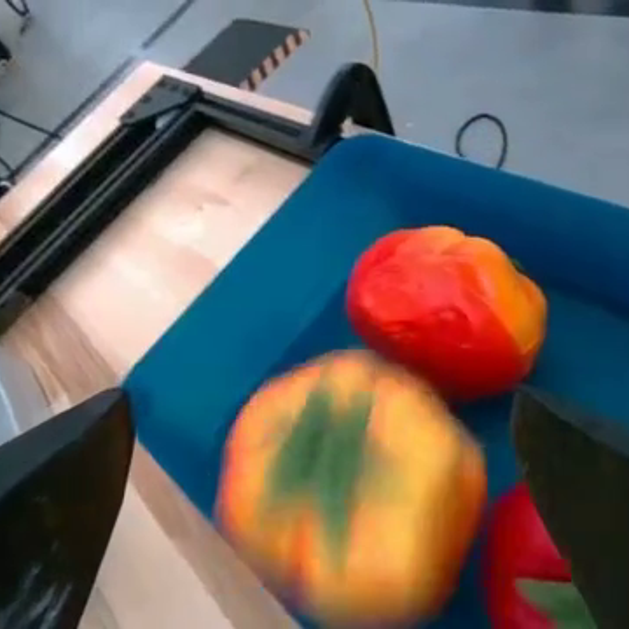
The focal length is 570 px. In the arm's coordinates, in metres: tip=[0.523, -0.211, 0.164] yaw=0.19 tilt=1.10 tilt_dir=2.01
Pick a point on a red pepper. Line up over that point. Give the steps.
Red pepper: pixel (533, 601)
Going straight down, the gripper lands at: (439, 550)
Offset right in the image ≈ 0.022 m
Offset up in the image ≈ -0.016 m
Image right, in the arm's axes = (cos(yaw), sin(yaw)) = (cos(0.19), sin(0.19)) = (0.982, 0.189)
Image up, in the arm's axes = (-sin(yaw), cos(yaw)) = (-0.189, 0.982)
Move = offset right × image right + offset up × image up = 0.022 × (0.982, 0.189) + (-0.016) × (-0.189, 0.982) = (0.025, -0.012) m
New position = tip + move = (0.523, -0.211) + (0.025, -0.012) = (0.548, -0.223) m
Length of the move = √(0.025² + (-0.012)²) = 0.028 m
Lined up to begin with (within 0.02 m)? 0.028 ≥ 0.02, so no
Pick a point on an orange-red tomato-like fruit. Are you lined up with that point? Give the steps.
Orange-red tomato-like fruit: pixel (444, 306)
Going straight down, the gripper lands at: (439, 550)
Offset right in the image ≈ 0.019 m
Offset up in the image ≈ 0.086 m
Image right, in the arm's axes = (cos(yaw), sin(yaw)) = (cos(0.19), sin(0.19)) = (0.982, 0.189)
Image up, in the arm's axes = (-sin(yaw), cos(yaw)) = (-0.189, 0.982)
Move = offset right × image right + offset up × image up = 0.019 × (0.982, 0.189) + 0.086 × (-0.189, 0.982) = (0.002, 0.088) m
New position = tip + move = (0.523, -0.211) + (0.002, 0.088) = (0.525, -0.123) m
Length of the move = √(0.002² + 0.088²) = 0.088 m
Lined up (within 0.02 m)? 0.088 ≥ 0.02, so no
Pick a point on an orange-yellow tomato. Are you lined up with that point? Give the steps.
Orange-yellow tomato: pixel (352, 491)
Going straight down, the gripper lands at: (439, 550)
Offset right in the image ≈ -0.023 m
Offset up in the image ≈ 0.019 m
Image right, in the arm's axes = (cos(yaw), sin(yaw)) = (cos(0.19), sin(0.19)) = (0.982, 0.189)
Image up, in the arm's axes = (-sin(yaw), cos(yaw)) = (-0.189, 0.982)
Move = offset right × image right + offset up × image up = -0.023 × (0.982, 0.189) + 0.019 × (-0.189, 0.982) = (-0.026, 0.014) m
New position = tip + move = (0.523, -0.211) + (-0.026, 0.014) = (0.497, -0.197) m
Length of the move = √((-0.026)² + 0.014²) = 0.030 m
Lined up (within 0.02 m)? 0.030 ≥ 0.02, so no
